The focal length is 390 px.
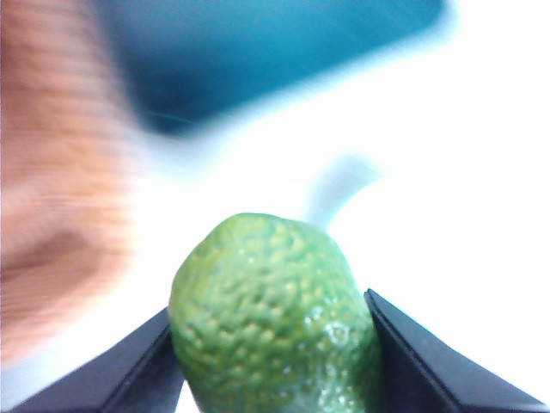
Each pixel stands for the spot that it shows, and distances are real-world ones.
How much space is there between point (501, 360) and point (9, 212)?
1.354 ft

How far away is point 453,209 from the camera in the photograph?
34.5 cm

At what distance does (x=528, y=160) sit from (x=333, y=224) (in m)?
0.21

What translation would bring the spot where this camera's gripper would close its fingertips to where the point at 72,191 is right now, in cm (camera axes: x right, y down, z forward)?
(-11.3, -3.8, 8.7)

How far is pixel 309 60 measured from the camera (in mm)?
293

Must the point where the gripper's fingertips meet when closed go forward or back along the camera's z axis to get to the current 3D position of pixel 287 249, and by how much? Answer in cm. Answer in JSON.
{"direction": "back", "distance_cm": 3.5}

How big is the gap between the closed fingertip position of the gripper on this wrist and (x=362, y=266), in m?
0.20

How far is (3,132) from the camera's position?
20.3 centimetres

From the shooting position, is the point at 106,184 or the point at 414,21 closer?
the point at 106,184

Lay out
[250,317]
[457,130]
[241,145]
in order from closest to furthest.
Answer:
[250,317] < [241,145] < [457,130]

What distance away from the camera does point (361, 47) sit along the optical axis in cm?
30.7

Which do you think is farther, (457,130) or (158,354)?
(457,130)

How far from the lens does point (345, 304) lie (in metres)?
0.09

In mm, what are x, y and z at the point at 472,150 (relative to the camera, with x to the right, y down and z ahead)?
(170, -51, 350)

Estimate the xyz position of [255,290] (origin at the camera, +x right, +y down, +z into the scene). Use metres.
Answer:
(-0.005, 0.017, 0.082)

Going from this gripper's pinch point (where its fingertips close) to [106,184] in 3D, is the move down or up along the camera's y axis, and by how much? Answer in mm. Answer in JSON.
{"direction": "up", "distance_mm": 42}

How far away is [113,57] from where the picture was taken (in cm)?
24.5

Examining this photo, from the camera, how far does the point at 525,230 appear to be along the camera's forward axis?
0.38 meters

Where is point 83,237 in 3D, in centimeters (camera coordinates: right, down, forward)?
(-10.8, 1.7, 21.4)

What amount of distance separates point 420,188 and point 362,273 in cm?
8.8

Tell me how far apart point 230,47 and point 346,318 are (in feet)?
0.77

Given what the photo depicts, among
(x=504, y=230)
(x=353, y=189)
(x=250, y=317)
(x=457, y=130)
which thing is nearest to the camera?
(x=250, y=317)

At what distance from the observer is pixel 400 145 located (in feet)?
1.06

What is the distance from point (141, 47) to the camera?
0.25 metres

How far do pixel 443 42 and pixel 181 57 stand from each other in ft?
0.73

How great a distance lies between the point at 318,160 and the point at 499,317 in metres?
0.23

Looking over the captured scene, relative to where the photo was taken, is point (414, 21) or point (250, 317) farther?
point (414, 21)
